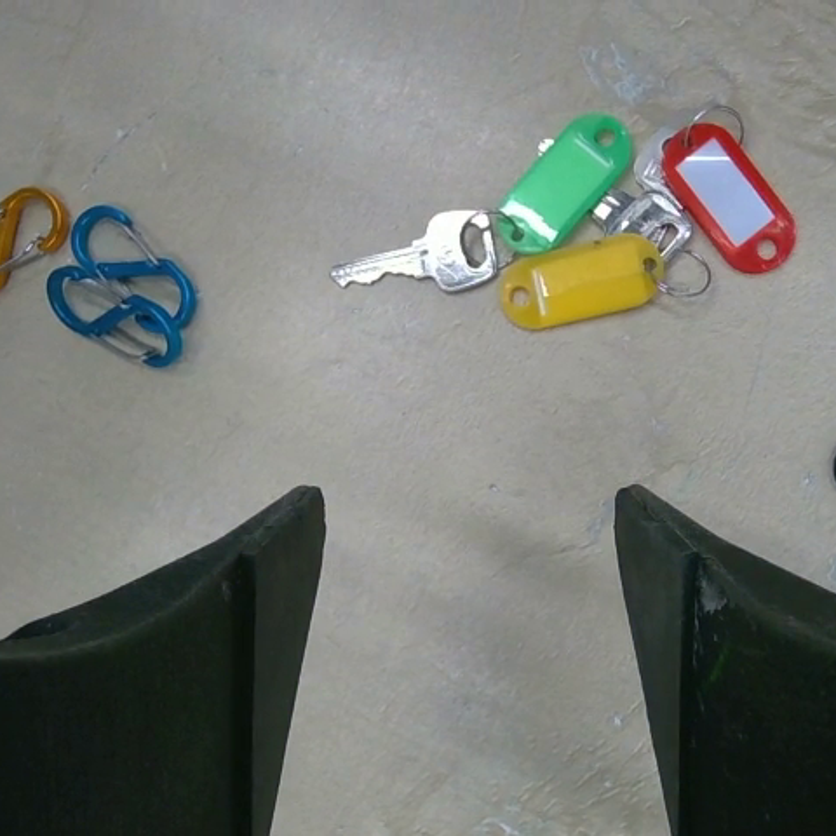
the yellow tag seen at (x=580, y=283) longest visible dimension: 4.9 cm.
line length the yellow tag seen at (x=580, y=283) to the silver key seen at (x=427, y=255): 4.8 cm.
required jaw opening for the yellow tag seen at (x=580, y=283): 2.2 cm.
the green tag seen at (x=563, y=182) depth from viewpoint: 20.5 cm.
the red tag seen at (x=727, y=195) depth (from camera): 19.9 cm.
